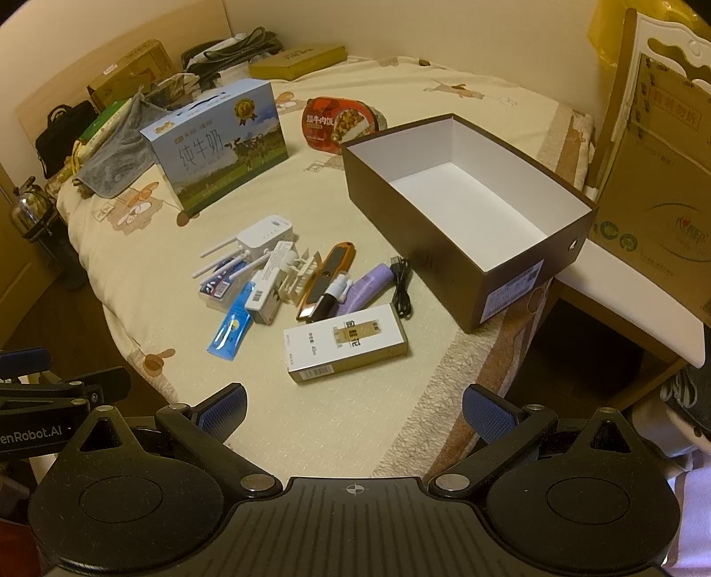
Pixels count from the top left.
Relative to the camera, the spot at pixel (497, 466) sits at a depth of 2.4 inches.
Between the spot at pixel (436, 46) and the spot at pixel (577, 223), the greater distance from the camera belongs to the spot at pixel (436, 46).
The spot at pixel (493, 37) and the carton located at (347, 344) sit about 47.7 inches from each other.
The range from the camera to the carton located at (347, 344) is 15.5 inches.
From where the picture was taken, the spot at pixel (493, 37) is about 32.2 inches away.
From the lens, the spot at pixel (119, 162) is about 33.3 inches away.
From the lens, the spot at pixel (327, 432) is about 14.6 inches away.
